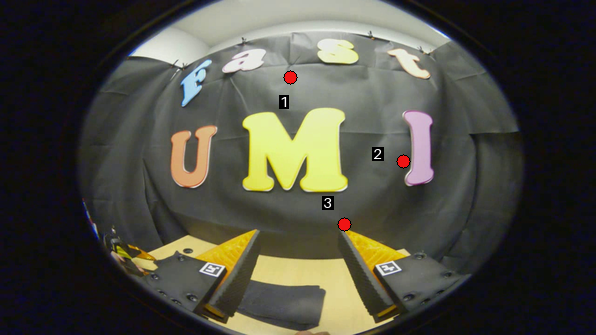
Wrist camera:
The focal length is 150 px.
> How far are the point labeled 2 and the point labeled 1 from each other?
61.7 cm
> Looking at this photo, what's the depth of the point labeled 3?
52.6 cm
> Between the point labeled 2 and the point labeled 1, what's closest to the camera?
the point labeled 2
